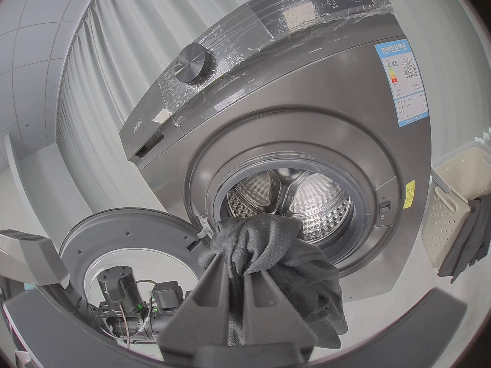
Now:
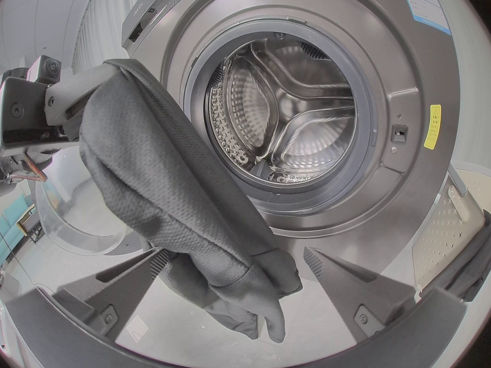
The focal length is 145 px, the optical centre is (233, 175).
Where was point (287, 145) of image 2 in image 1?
[292, 199]
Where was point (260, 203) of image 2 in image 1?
hidden
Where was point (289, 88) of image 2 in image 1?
hidden
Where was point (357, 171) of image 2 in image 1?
[359, 235]
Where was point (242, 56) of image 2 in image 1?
hidden
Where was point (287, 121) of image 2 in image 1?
[287, 181]
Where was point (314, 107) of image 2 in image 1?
hidden
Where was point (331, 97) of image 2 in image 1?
hidden
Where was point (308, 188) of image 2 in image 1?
[325, 244]
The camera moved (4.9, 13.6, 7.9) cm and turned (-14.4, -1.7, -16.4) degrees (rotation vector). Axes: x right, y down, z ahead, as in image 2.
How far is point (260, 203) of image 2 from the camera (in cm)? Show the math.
Same point in image 1: hidden, so can't triangulate
Depth ≈ 30.2 cm
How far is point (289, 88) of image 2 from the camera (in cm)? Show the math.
Same point in image 1: hidden, so can't triangulate
Depth ≈ 37.9 cm
